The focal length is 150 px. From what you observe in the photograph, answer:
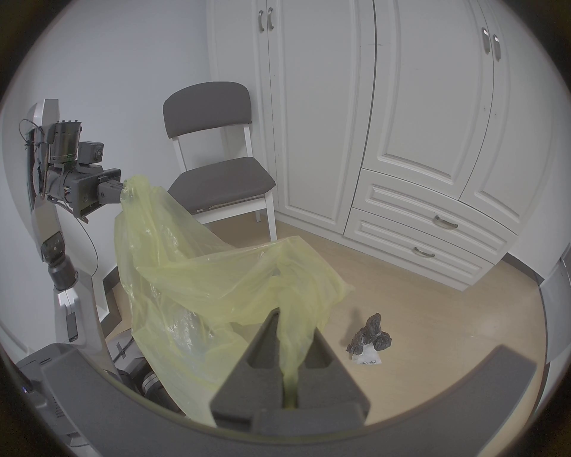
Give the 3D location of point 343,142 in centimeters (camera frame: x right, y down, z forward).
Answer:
(21.7, -32.0, 51.0)

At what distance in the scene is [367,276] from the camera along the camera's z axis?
68.1 centimetres

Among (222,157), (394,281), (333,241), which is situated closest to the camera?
(394,281)

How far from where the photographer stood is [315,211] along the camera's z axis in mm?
790

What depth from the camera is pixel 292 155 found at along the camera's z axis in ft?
2.158

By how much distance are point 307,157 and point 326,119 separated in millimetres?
181

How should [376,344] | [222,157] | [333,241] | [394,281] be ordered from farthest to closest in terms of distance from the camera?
[222,157] > [333,241] > [394,281] > [376,344]

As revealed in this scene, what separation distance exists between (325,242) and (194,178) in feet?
2.357

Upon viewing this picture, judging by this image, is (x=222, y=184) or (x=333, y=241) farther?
(x=333, y=241)

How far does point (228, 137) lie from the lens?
0.781m

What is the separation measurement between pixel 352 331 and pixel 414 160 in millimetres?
664

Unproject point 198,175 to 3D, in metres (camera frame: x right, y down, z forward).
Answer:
(-0.356, -0.218, 0.557)

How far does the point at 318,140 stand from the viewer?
0.557m

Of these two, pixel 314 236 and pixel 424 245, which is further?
pixel 314 236

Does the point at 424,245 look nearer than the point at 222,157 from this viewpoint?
Yes

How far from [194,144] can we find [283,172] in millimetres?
678

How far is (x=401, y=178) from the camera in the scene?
46.6 cm

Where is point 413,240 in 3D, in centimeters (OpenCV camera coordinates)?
(57.0, 5.1, 56.7)

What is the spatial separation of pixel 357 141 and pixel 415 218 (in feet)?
1.256

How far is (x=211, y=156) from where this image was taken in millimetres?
1006

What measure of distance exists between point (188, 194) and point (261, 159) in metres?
0.454

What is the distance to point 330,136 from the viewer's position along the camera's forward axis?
52.0 centimetres

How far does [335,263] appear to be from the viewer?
2.466 feet
